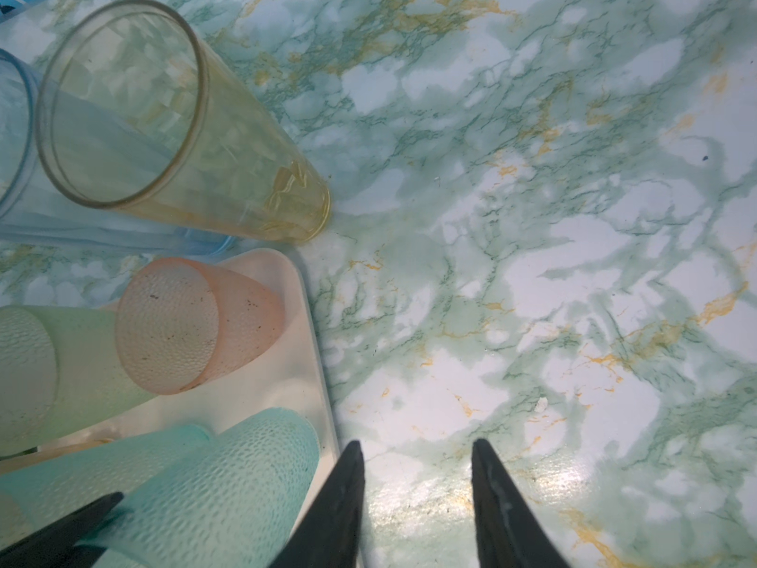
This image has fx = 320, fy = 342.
To center on the tall yellow-amber tumbler, the arm must translate left.
The forward distance from the fingertips along the approach axis to the tall yellow-amber tumbler is 4 inches.
